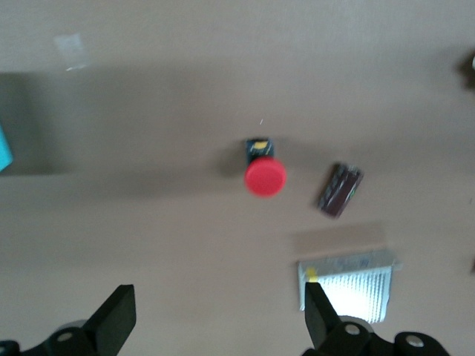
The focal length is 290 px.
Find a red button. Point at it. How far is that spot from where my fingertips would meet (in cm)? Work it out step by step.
Where the fingertips would meet: pixel (221, 289), depth ≈ 16.4 cm
Red button: pixel (266, 174), depth ≈ 26.4 cm
Forward = object depth - fingertip depth = 26.4 - 16.4 = 10.0 cm
Right of the fingertips ≈ 3.4 cm
Down from the fingertips ≈ -6.8 cm
Straight-line distance = √(forward² + right² + down²) = √(10.0² + 3.4² + (-6.8)²) = 12.6 cm
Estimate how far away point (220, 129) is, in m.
0.322
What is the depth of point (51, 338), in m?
0.103
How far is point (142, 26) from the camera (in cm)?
27.5
